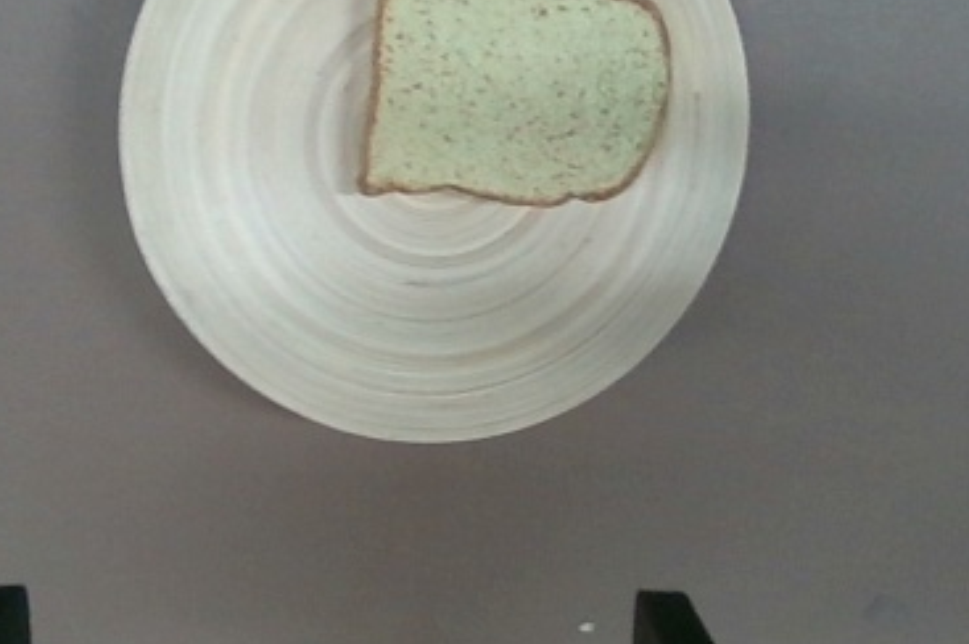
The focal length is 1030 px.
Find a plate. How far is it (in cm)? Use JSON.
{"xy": [431, 318], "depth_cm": 52.8}
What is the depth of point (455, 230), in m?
0.526
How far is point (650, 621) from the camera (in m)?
0.137
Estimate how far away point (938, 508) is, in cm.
62.4
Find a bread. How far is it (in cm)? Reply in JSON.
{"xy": [521, 83], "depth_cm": 48.8}
